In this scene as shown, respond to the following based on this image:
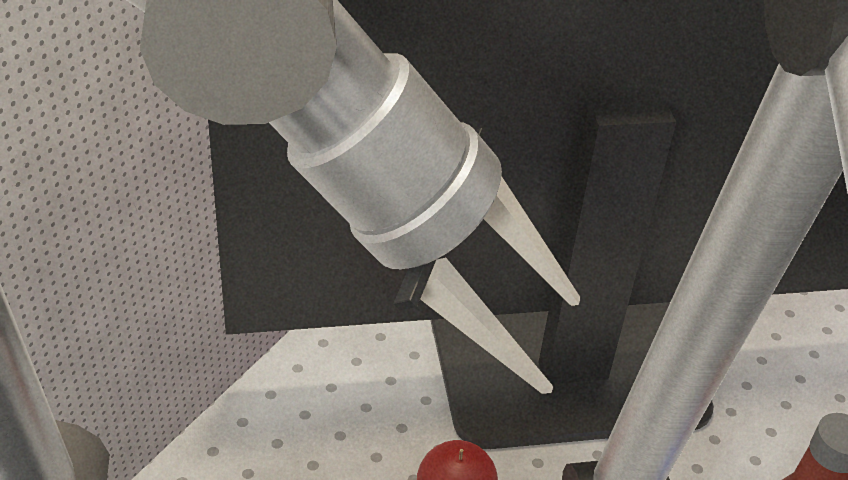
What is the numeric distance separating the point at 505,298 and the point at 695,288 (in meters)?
0.37

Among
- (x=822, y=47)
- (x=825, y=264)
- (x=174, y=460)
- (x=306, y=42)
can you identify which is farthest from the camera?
(x=825, y=264)

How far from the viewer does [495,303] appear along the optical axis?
911 millimetres

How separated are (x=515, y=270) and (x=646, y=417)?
268mm

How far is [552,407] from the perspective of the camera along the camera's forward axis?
932 millimetres

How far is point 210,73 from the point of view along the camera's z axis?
1.526 feet

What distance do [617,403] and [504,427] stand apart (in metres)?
0.10

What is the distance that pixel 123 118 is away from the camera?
107.7 centimetres

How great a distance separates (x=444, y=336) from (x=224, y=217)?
0.847 ft

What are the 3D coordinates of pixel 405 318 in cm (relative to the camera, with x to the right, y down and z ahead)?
(-1.5, 6.3, 90.6)

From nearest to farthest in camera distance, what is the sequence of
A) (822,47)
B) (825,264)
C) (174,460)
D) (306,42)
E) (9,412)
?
(822,47), (306,42), (9,412), (174,460), (825,264)

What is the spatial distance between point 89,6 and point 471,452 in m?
0.50

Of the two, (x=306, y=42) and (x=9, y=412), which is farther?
(x=9, y=412)

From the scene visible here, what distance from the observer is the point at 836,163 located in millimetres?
461

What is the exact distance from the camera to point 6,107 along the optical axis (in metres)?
0.94

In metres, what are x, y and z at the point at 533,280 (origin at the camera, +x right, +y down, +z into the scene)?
(0.087, 0.032, 0.899)

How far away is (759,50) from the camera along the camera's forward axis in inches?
30.64

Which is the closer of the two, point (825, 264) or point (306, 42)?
point (306, 42)

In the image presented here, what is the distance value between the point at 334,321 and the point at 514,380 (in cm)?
16.5

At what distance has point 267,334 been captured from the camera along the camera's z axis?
151.6 centimetres

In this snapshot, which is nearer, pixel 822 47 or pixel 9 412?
pixel 822 47

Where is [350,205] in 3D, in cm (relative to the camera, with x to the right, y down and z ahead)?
(-3.4, -1.6, 52.1)

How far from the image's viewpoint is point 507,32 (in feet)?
2.41
